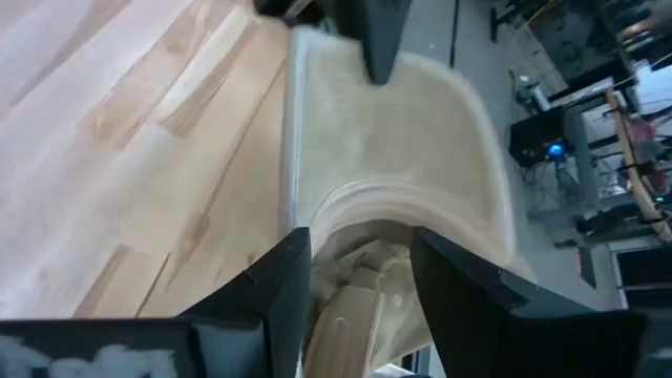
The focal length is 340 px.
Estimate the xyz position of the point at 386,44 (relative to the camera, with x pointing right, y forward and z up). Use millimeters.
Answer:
(29, 187, 78)

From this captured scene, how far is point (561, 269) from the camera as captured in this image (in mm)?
3115

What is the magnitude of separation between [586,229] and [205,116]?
3.675m

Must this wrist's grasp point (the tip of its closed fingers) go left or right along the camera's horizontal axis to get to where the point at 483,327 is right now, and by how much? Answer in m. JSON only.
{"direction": "right", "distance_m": 0.018}

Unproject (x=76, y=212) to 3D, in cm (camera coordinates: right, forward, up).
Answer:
(-23.0, 30.3, -2.2)

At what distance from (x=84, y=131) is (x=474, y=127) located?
346mm

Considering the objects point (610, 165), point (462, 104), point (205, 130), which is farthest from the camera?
point (610, 165)

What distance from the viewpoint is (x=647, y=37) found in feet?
11.739

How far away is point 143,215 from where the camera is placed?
1.105ft

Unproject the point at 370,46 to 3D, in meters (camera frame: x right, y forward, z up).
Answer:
(0.019, 0.182, 0.075)

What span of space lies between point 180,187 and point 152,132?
0.066m

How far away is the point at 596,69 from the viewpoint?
3.963 m

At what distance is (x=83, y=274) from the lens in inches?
11.54

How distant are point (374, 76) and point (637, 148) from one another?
3.714m

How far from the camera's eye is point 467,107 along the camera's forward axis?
7.78 inches

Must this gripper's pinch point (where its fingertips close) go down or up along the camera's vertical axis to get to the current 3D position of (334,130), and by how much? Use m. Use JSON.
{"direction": "up", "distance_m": 0.048}

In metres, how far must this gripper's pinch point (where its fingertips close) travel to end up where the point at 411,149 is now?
0.099

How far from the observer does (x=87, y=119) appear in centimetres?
33.0

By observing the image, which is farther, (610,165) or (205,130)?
(610,165)

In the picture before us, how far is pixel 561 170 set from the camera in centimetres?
334.1

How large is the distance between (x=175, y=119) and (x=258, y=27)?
0.708 ft

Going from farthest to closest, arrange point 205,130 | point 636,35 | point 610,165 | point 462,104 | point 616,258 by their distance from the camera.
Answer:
point 616,258, point 636,35, point 610,165, point 205,130, point 462,104

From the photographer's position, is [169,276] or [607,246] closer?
[169,276]

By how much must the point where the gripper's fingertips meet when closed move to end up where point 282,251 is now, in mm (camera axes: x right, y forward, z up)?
(-23, -23, 2)

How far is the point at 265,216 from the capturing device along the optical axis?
1.394ft

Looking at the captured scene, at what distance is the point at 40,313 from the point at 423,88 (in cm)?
33.3

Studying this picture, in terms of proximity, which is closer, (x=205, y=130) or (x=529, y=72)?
(x=205, y=130)
